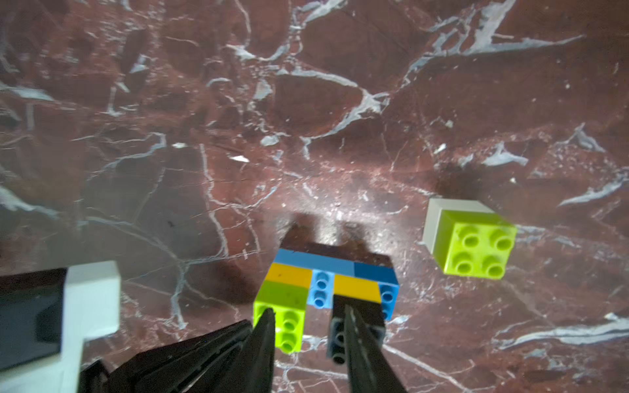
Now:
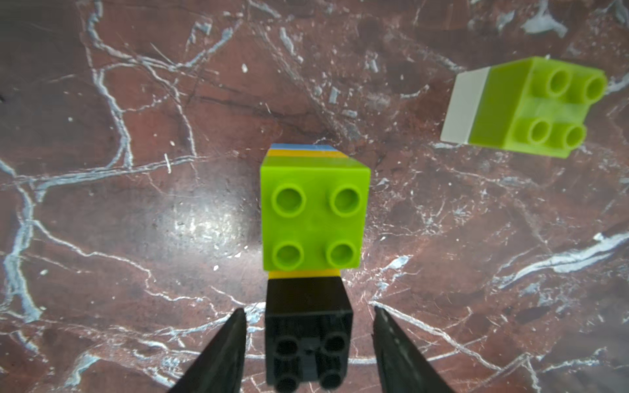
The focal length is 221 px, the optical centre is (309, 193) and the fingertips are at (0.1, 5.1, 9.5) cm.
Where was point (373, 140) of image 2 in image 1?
[369, 240]
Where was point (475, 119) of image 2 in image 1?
[435, 240]
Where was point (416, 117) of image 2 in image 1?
[400, 225]
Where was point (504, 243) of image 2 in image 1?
[498, 313]
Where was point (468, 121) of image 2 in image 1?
[432, 239]
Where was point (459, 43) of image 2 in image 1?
[429, 178]
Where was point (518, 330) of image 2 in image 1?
[529, 387]
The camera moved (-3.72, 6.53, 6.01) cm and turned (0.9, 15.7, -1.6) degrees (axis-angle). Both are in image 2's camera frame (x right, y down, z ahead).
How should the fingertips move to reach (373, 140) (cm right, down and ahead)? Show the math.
Match in image 1: (369, 240)
Lens distortion: small
With the camera's turn undone = (369, 240) rotated by (-0.9, -15.7, 1.6) degrees = (306, 243)
Disparity in y = 243 − 140 = 103 px
Pixels from centre = 243 − 193 = 50 px
Depth = (focal length × move down − pixels from centre × move ahead) / disparity = (221 × 6.53 − 50 × 6.01) / 103 = (1443.13 − 300.5) / 103 = 1142.63 / 103 = 11.1 cm
Right of the camera ≈ 3.2 cm
Down from the camera ≈ -2.5 cm
From the fingertips = (right, down, depth) − fingertips = (3.2, -2.5, 11.1) − (0.1, 5.1, 9.5) = (3.1, -7.6, 1.6) cm
Between the fingers? no
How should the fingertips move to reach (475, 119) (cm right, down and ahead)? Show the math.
Match in image 1: (435, 240)
Lens distortion: small
With the camera's turn undone = (435, 240) rotated by (-0.9, -15.7, 1.6) degrees = (363, 241)
Disparity in y = 241 − 119 = 122 px
Pixels from centre = 241 − 193 = 48 px
Depth = (focal length × move down − pixels from centre × move ahead) / disparity = (221 × 6.53 − 48 × 6.01) / 122 = (1443.13 − 288.48) / 122 = 1154.65 / 122 = 9.5 cm
Right of the camera ≈ 7.2 cm
Down from the camera ≈ -3.0 cm
From the fingertips = (right, down, depth) − fingertips = (7.2, -3.0, 9.5) − (0.1, 5.1, 9.5) = (7.1, -8.1, 0.0) cm
Between the fingers? no
